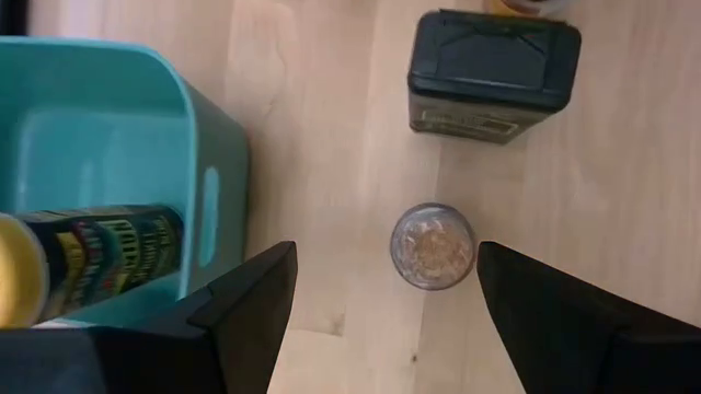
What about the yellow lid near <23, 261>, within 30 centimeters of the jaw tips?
yes

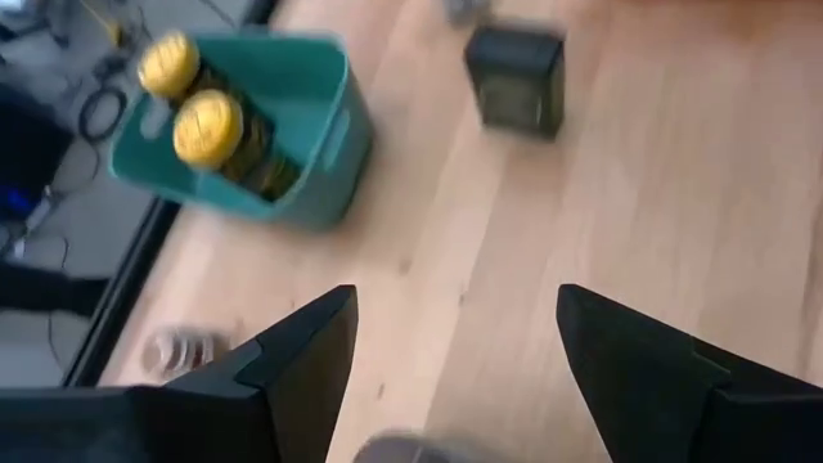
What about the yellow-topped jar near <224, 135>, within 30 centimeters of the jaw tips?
yes

